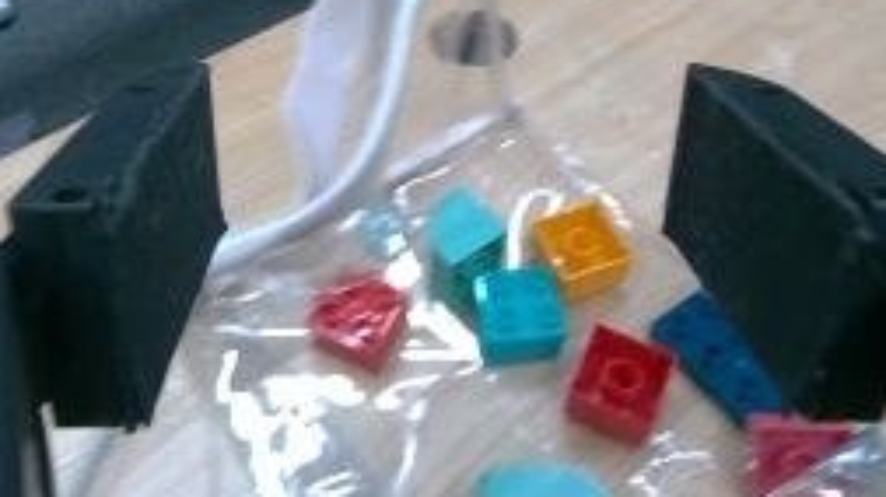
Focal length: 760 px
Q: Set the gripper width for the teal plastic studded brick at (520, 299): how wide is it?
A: 34 millimeters
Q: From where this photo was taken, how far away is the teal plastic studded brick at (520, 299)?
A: 300 millimeters
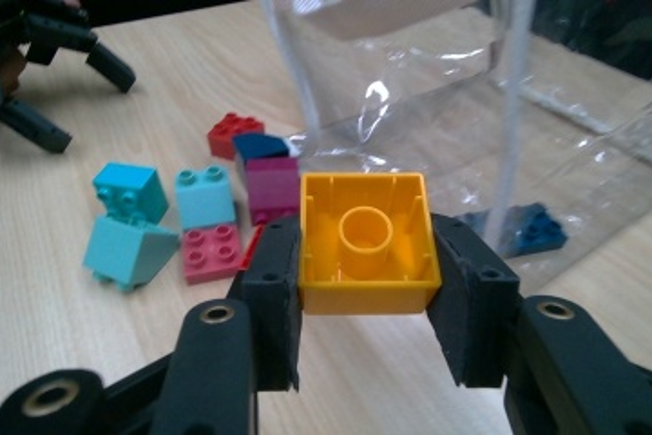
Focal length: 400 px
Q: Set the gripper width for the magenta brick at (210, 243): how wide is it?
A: 31 millimeters
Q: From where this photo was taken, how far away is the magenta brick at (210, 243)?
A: 226 millimeters
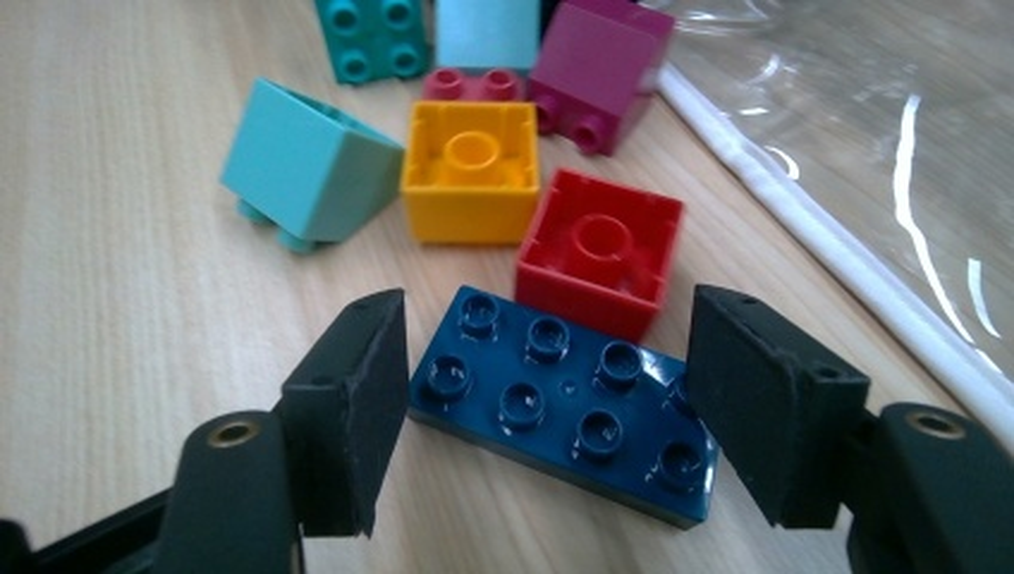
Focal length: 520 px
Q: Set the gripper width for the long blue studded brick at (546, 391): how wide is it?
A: 32 millimeters
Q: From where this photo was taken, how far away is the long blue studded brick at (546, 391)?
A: 110 millimeters
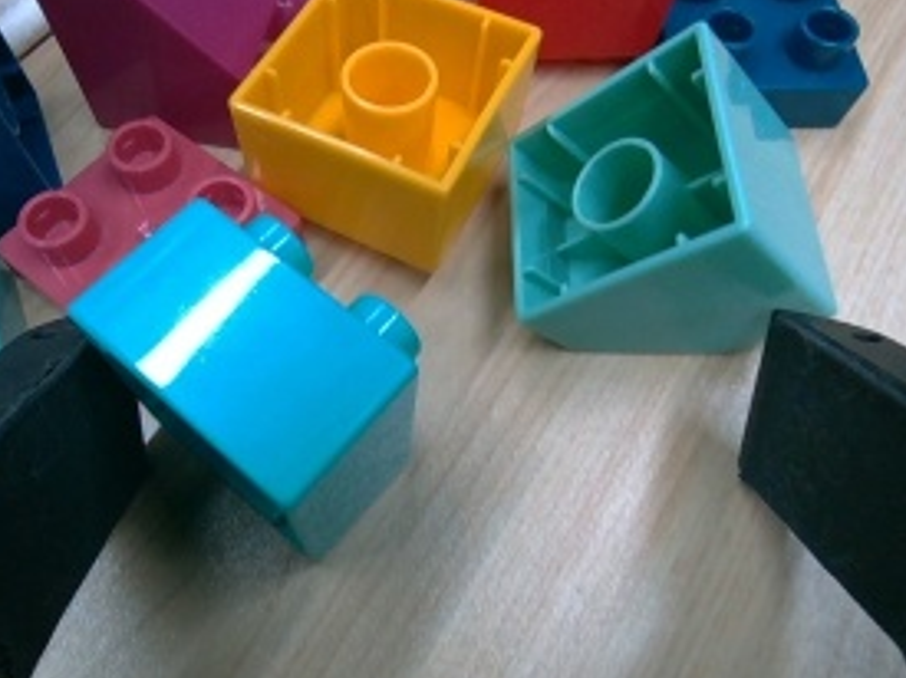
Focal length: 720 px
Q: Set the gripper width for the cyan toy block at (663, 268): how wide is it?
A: 41 millimeters
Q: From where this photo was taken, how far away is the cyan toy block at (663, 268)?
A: 86 millimeters
